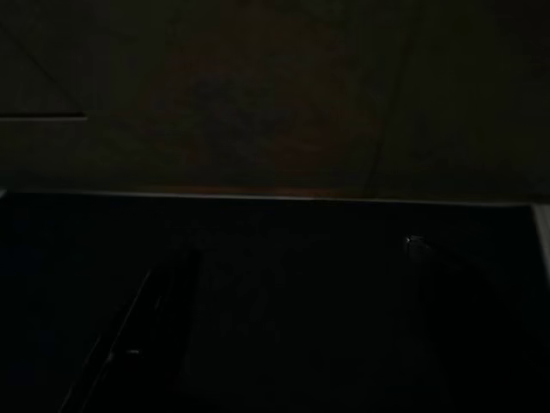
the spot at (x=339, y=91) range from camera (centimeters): 47.3
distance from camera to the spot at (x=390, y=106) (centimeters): 49.1
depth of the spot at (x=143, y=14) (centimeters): 38.3
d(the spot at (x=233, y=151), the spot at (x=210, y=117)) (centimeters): 9.9
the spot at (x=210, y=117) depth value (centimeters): 53.9
